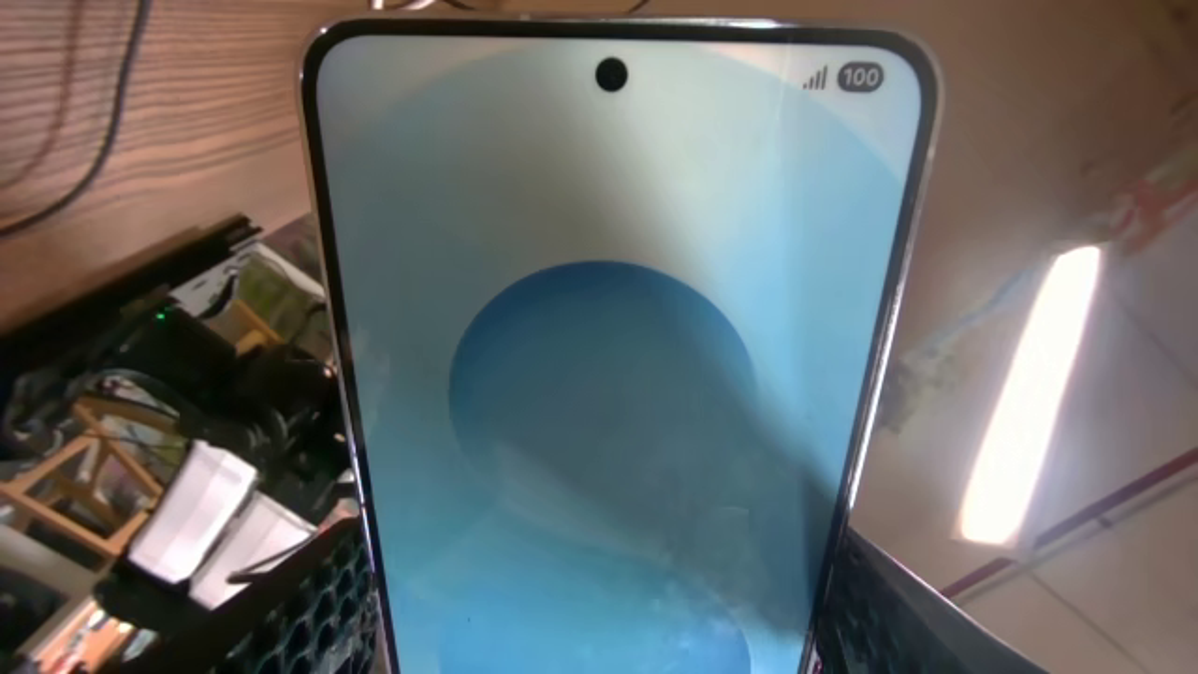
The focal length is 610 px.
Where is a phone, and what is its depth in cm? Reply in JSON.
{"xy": [618, 190], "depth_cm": 6.9}
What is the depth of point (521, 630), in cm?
9.4
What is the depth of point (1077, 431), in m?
1.891
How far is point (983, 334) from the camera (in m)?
2.281
